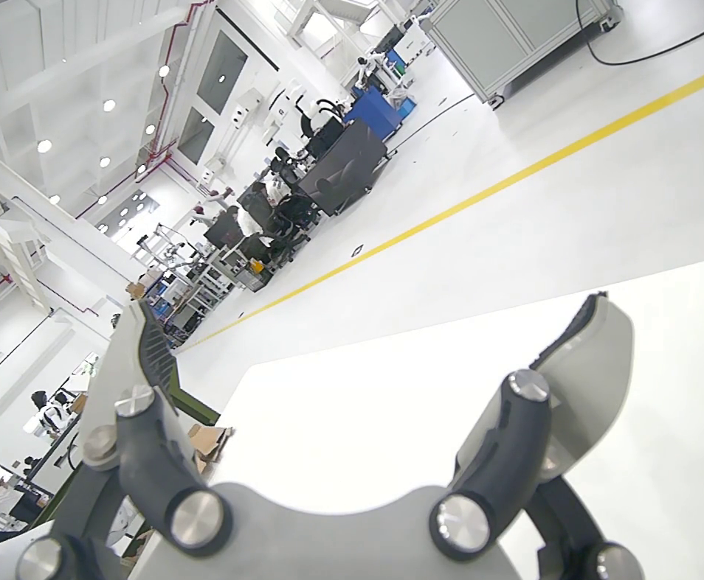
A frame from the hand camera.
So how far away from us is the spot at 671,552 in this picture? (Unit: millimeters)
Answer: 185 mm
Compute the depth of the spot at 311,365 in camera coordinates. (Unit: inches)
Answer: 27.7 in
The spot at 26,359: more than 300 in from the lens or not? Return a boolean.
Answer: False
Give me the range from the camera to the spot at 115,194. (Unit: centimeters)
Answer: 578.0 cm
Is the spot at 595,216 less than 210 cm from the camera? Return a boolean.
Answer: True
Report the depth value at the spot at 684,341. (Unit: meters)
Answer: 0.245 m
